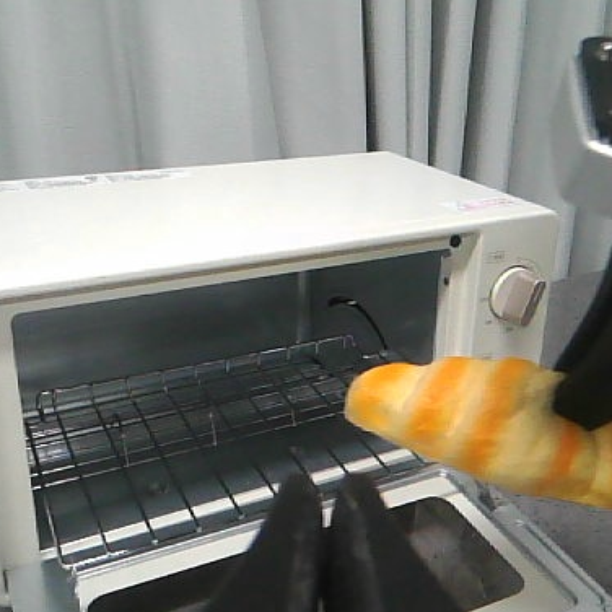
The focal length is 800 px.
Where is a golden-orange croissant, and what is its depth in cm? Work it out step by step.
Location: (477, 417)
Opposite edges: (508, 488), (553, 371)
Apparent size = sqrt((553 - 508)**2 + (488 - 371)**2) = 125 px
Real size ~ 5.1 cm
Depth = focal length * real size / apparent size = 800 * 5.1 / 125 = 32.6 cm
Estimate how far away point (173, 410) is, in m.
0.58
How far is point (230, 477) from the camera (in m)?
0.50
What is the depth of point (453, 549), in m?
0.50
